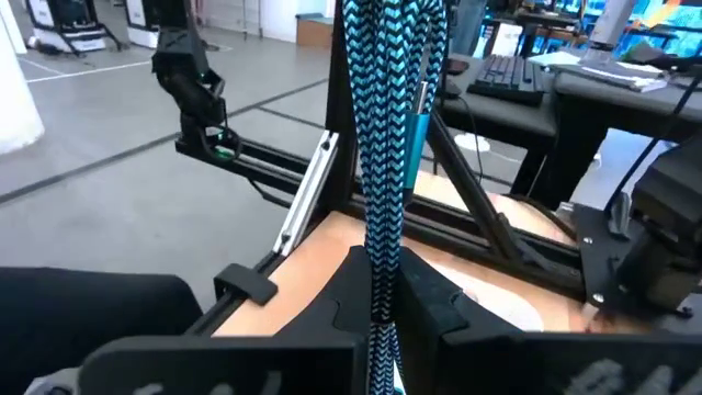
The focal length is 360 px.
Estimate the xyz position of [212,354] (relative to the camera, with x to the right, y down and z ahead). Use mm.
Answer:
(-13, 15, 34)

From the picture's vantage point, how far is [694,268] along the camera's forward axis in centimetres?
32.4

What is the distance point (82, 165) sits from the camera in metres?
1.951

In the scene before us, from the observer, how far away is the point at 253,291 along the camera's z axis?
33.4 cm

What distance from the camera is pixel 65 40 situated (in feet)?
11.324

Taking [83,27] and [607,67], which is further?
[83,27]

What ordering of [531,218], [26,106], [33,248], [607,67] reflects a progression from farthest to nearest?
[26,106] → [33,248] → [607,67] → [531,218]

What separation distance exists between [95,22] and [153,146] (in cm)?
257.8

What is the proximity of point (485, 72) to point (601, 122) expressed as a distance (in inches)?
12.10

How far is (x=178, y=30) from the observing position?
456 mm

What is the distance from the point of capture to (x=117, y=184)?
1.836 metres

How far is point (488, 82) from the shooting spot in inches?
30.87

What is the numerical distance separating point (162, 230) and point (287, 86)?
2.339 meters

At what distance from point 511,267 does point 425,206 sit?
126 millimetres

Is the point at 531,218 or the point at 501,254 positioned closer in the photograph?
the point at 501,254

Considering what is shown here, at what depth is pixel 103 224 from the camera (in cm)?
157.7

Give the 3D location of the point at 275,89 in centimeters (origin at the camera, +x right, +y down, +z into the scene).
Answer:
(-70.8, -107.3, 342.0)

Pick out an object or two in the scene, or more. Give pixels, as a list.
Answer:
- teal cable [386, 131]
